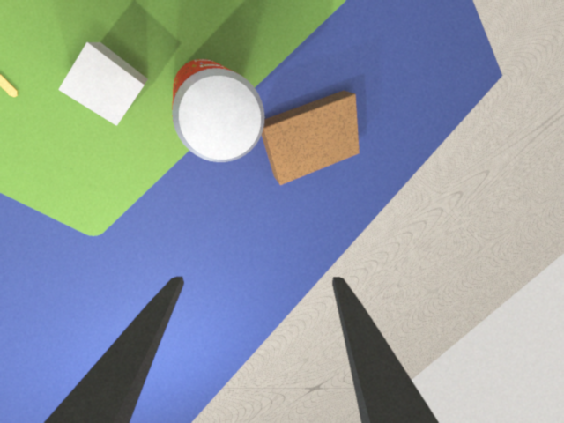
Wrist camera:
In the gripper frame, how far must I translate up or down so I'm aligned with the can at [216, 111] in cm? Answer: 5.4 up
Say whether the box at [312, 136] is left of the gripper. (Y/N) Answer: N.
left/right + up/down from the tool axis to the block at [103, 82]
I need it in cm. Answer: 13.6 left, 6.9 up
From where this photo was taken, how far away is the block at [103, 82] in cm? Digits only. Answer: 21.4
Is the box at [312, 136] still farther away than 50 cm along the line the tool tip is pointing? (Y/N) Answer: N.
